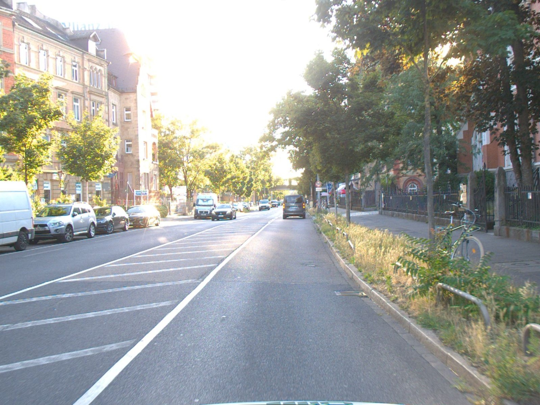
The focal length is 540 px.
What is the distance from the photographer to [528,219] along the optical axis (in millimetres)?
14485

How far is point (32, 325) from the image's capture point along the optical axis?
22.5 ft

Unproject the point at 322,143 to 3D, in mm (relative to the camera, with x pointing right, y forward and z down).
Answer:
(2037, 21175, -2167)

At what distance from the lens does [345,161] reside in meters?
21.2

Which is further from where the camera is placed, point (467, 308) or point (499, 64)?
point (499, 64)

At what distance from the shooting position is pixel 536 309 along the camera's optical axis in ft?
17.8

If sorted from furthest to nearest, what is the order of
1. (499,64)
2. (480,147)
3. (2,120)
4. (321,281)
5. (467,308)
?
(480,147) > (2,120) > (499,64) > (321,281) > (467,308)

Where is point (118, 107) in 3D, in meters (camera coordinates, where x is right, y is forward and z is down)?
(-17.03, 61.65, -10.23)

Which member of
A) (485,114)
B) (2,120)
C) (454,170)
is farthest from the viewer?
(454,170)

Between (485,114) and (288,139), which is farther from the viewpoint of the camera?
(288,139)

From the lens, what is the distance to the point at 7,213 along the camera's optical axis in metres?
19.1

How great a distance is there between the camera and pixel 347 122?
21541 mm

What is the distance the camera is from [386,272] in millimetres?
9835

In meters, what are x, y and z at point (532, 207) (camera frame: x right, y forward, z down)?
(7.18, 14.79, 0.13)

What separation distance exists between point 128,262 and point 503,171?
1103 cm

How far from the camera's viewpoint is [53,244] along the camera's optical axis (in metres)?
22.8

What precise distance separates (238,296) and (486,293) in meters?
4.12

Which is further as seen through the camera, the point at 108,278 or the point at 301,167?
the point at 301,167

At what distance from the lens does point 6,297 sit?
893 centimetres

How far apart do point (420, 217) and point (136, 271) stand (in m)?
18.2

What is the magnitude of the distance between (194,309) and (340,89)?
13683 millimetres

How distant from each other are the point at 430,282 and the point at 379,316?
92 cm

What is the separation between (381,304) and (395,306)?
34.9 inches
